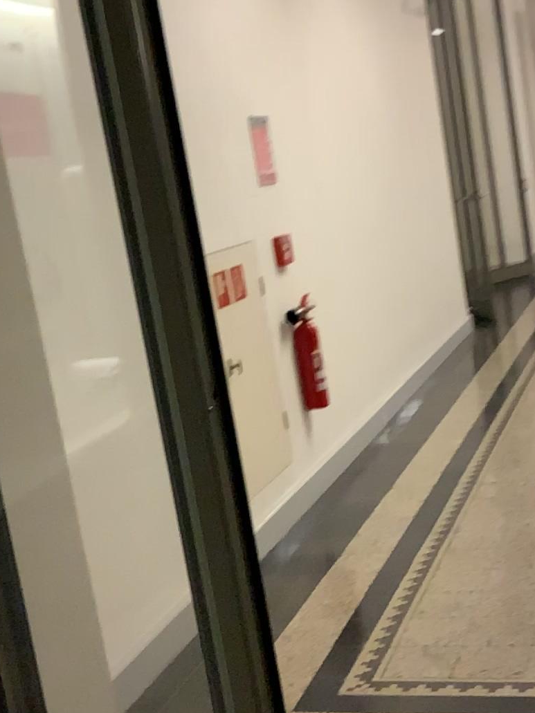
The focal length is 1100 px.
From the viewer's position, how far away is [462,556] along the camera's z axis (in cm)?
396

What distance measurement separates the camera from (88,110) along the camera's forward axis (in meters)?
1.64

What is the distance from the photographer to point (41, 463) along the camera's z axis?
1685 millimetres

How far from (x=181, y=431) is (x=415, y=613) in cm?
206

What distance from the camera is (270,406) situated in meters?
4.71

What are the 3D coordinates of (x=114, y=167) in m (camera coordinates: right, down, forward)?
(-0.23, -0.28, 1.65)

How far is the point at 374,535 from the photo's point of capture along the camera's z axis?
4336 millimetres

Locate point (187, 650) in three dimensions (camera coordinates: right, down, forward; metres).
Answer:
(-0.13, 0.47, 1.76)

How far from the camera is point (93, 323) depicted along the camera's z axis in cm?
168

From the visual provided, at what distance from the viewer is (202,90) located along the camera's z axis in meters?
4.37

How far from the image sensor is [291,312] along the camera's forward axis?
491 cm

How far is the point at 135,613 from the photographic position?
132 inches

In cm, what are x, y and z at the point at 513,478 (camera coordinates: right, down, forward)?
(106, 53, 473)
